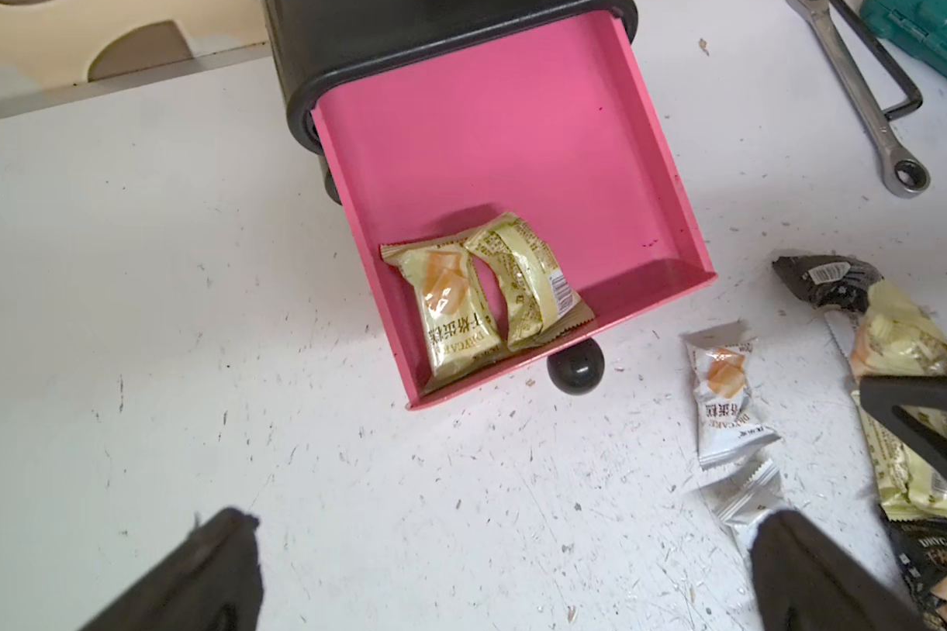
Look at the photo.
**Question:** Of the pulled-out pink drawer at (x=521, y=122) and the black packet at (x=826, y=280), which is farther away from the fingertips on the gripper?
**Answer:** black packet

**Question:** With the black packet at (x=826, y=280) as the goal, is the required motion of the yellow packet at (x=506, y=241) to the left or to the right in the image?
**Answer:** right

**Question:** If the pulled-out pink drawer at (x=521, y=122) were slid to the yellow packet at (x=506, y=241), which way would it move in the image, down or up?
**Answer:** down

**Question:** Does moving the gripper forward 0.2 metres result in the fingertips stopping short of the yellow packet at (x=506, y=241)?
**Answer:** no

